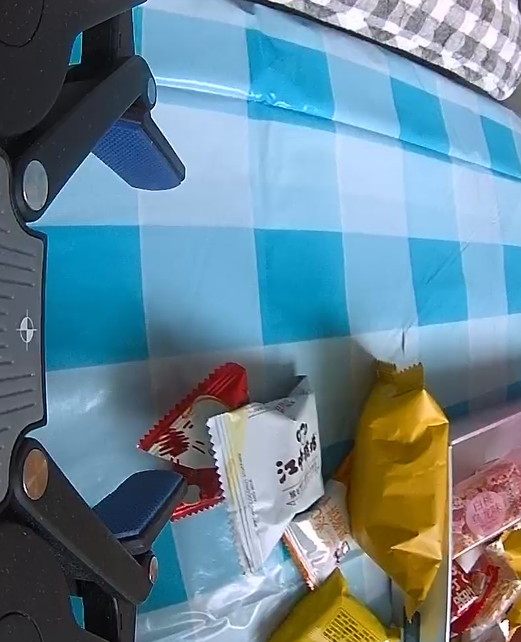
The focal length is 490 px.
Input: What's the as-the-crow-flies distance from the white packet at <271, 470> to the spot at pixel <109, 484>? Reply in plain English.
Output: 6.8 centimetres or so.
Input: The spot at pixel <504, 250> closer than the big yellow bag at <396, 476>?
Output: No.
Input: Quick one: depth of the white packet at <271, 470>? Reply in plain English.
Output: Roughly 18.5 centimetres from the viewpoint.
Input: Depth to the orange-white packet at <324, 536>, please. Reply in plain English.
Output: 23.5 centimetres from the camera.
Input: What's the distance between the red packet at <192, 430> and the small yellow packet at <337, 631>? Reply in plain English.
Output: Straight line: 15.0 centimetres.
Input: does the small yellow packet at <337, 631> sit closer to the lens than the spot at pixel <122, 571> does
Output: No.
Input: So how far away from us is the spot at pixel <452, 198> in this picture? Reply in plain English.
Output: Around 32.5 centimetres.
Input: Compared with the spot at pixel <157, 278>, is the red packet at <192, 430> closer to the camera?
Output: Yes.
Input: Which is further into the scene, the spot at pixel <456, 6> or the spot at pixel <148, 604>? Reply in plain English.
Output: The spot at pixel <456, 6> is farther.
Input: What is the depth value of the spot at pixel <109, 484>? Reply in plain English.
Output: Looks like 19.0 centimetres.
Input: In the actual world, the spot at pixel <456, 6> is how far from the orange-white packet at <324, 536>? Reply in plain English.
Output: It comes to 33.9 centimetres.
